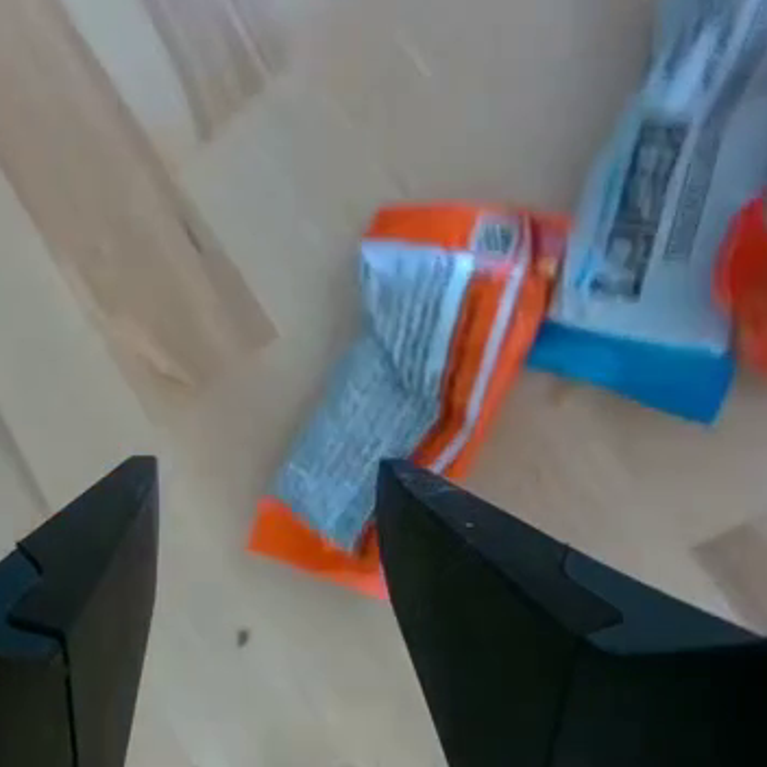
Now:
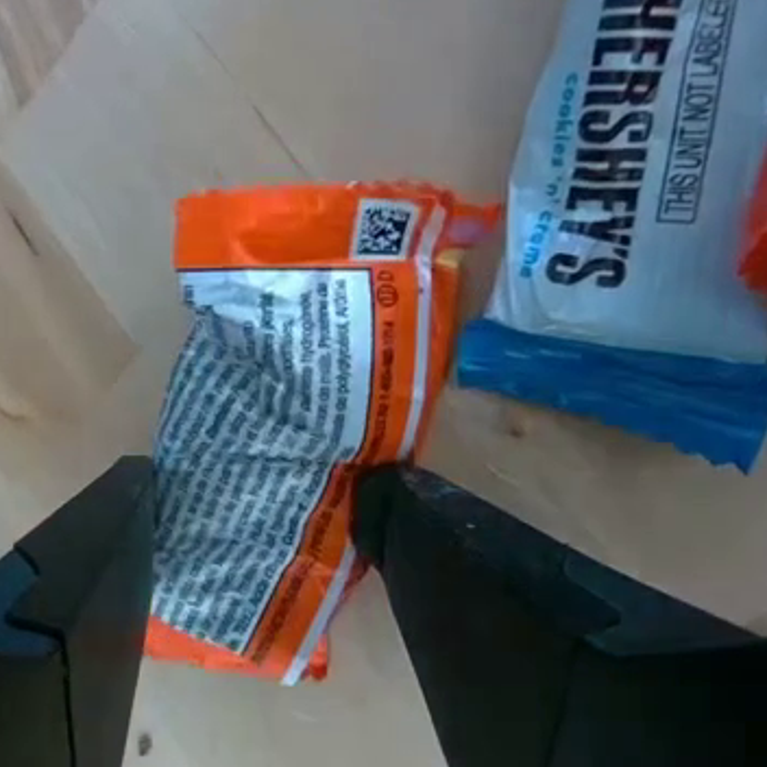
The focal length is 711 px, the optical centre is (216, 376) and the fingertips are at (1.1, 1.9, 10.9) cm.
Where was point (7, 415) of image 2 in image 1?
[160, 374]
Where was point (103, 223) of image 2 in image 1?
[261, 236]
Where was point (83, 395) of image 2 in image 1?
[228, 363]
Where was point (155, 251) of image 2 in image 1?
[304, 259]
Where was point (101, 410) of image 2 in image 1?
[242, 376]
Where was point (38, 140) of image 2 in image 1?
[215, 171]
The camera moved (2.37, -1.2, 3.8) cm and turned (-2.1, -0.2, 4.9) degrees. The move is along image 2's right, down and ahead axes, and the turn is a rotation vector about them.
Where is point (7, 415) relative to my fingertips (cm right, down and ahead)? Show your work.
Same point in image 1: (160, 374)
Lens distortion: small
With the camera's turn undone = (160, 374) rotated by (2.1, 0.2, -4.9) degrees = (161, 353)
Parallax in x = 161 - 7 = 154 px
Pixels from centre = 161 - 216 = -55 px
Depth = (focal length * move right - pixels from centre * move ahead) / parallax = (711 * 2.37 - (-55) * 3.8) / 154 = (1685.07 - (-209)) / 154 = 1894.07 / 154 = 12.3 cm
Right of the camera = (x - centre x) * depth / focal length = (7 - 216) * 12.3 / 711 = -3.6 cm
Down from the camera = (y - centre y) * depth / focal length = (415 - 376) * 12.3 / 711 = 0.7 cm
Offset = (right, down, depth) - fingertips = (-3.6, 0.7, 12.3) - (1.1, 1.9, 10.9) = (-4.7, -1.2, 1.4) cm
Between the fingers? no
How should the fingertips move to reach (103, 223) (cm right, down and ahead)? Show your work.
Same point in image 1: (261, 236)
Lens distortion: small
With the camera's turn undone = (261, 236) rotated by (2.1, 0.2, -4.9) degrees = (251, 205)
Parallax in x = 251 - 103 = 148 px
Pixels from centre = 251 - 216 = 35 px
Depth = (focal length * move right - pixels from centre * move ahead) / parallax = (711 * 2.37 - 35 * 3.8) / 148 = (1685.07 - 133) / 148 = 1552.07 / 148 = 10.5 cm
Right of the camera = (x - centre x) * depth / focal length = (103 - 216) * 10.5 / 711 = -1.7 cm
Down from the camera = (y - centre y) * depth / focal length = (223 - 376) * 10.5 / 711 = -2.3 cm
Offset = (right, down, depth) - fingertips = (-1.7, -2.3, 10.5) - (1.1, 1.9, 10.9) = (-2.8, -4.2, -0.4) cm
Between the fingers? no
